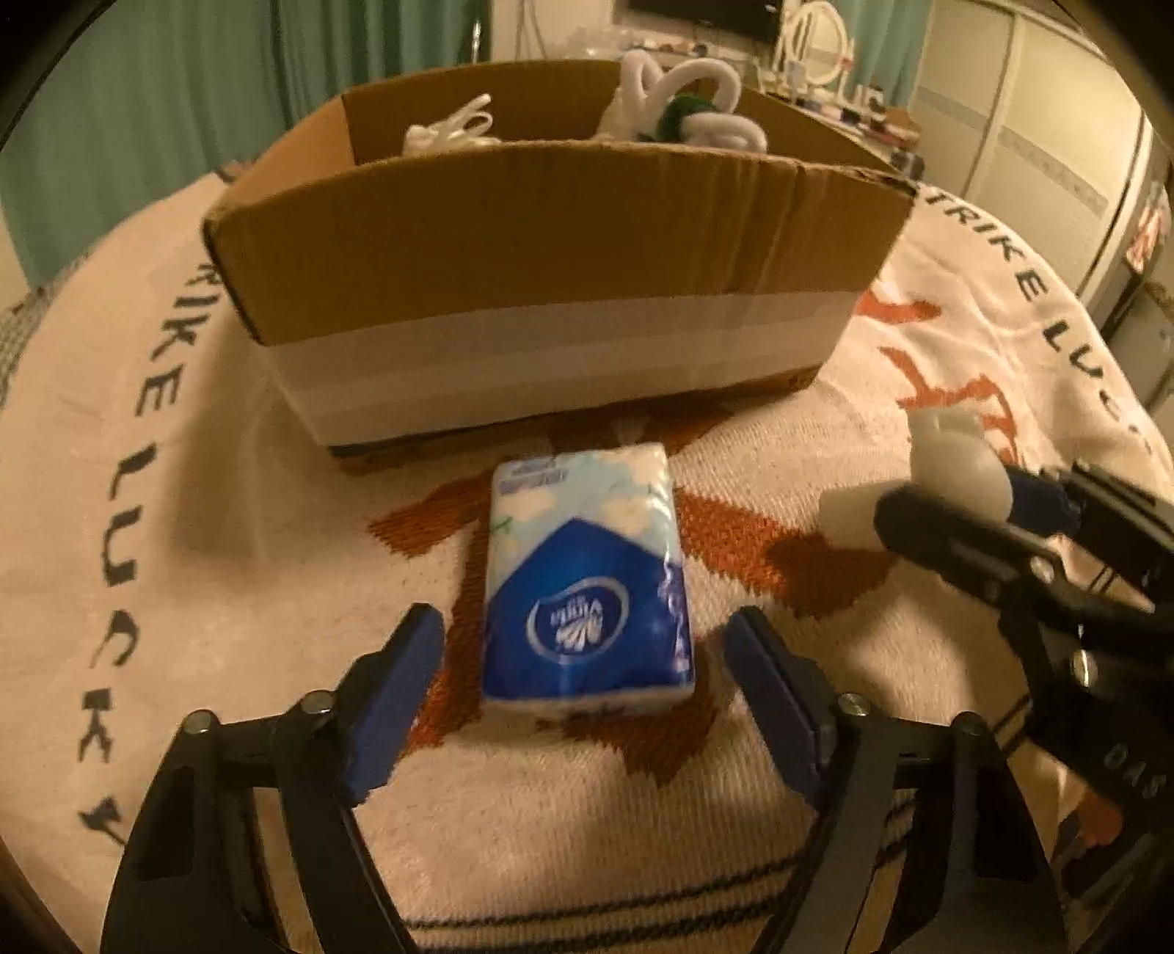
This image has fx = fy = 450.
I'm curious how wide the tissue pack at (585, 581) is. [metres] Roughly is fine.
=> About 0.05 m across.
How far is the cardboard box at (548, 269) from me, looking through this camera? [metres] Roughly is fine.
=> Roughly 0.10 m from the viewpoint.
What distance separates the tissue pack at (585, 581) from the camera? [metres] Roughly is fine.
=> It's about 0.11 m away.
